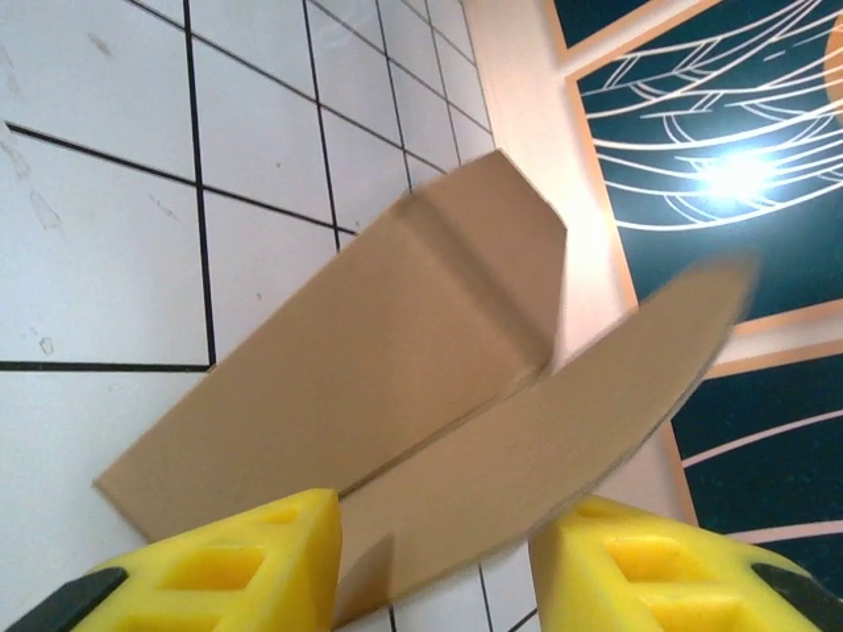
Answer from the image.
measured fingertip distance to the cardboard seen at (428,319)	5.8cm.
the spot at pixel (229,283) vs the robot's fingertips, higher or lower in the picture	Higher.
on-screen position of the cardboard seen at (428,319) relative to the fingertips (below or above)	Above.
